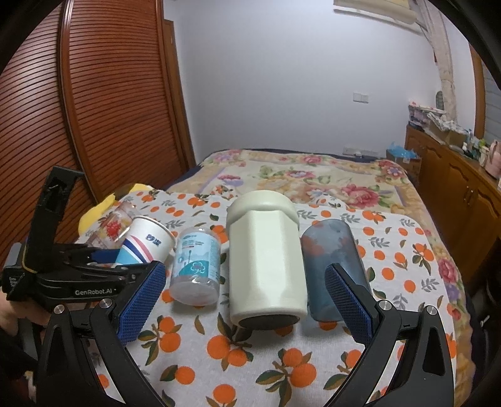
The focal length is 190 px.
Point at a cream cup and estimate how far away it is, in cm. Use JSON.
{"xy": [266, 263], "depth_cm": 15.6}
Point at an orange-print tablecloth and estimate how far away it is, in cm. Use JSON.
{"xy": [250, 360], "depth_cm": 14.2}
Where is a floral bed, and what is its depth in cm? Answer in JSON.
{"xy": [297, 172], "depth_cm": 104.6}
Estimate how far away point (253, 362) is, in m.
0.140
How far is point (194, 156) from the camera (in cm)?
239.6
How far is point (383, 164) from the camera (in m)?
1.017
